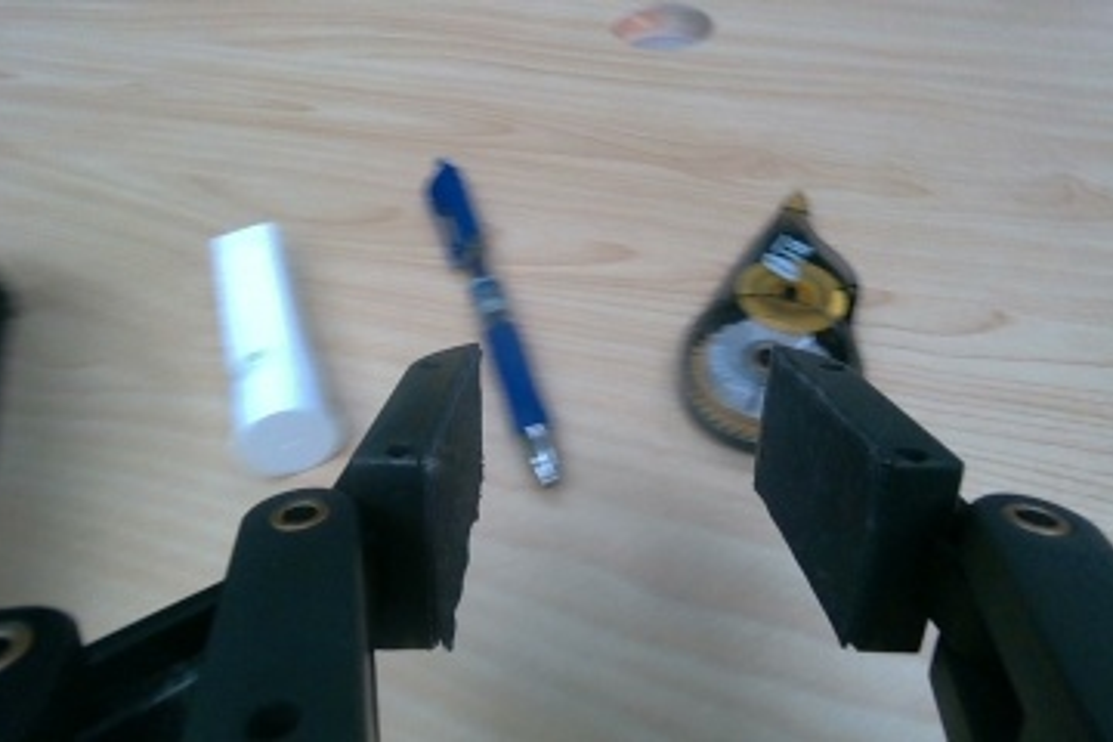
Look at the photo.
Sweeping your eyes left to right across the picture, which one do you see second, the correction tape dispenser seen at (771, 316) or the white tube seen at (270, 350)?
The correction tape dispenser.

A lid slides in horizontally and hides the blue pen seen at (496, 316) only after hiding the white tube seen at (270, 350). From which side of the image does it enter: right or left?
Left.

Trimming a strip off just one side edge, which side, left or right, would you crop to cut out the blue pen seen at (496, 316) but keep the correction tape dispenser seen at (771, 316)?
Left.

